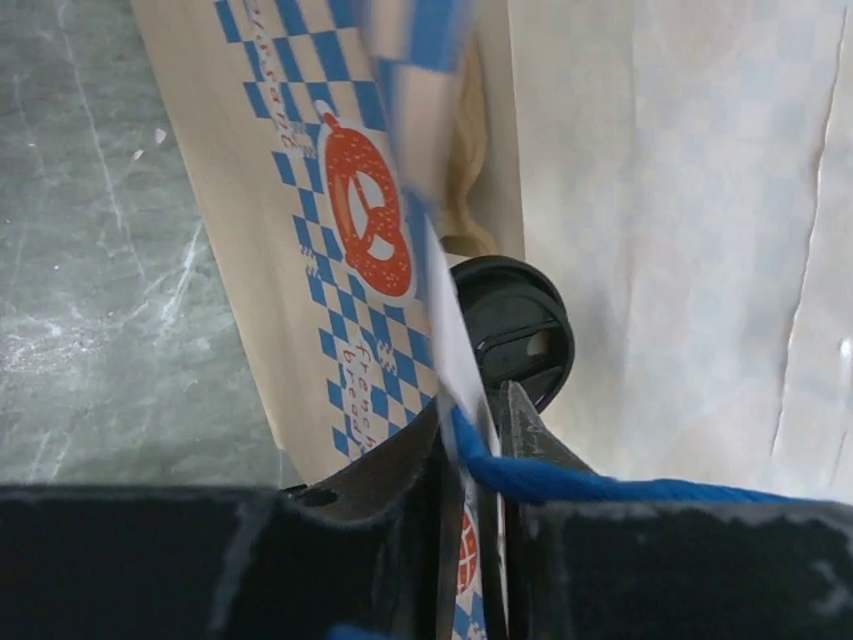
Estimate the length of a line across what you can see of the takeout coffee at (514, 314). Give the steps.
Real span ≈ 7.6 cm
Edge pixels: (497, 256), (543, 408)
Span in the image = √((543 − 497)² + (408 − 256)²) = 159 px
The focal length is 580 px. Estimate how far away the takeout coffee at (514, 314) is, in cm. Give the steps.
Depth = focal length × real span / span in the image = 580 × 7.6 / 159 = 27.7 cm
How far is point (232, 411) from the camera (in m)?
0.330
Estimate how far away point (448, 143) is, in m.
0.312
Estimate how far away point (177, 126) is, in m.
0.262
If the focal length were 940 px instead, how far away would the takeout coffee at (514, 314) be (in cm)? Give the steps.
Depth = focal length × real span / span in the image = 940 × 7.6 / 159 = 44.9 cm
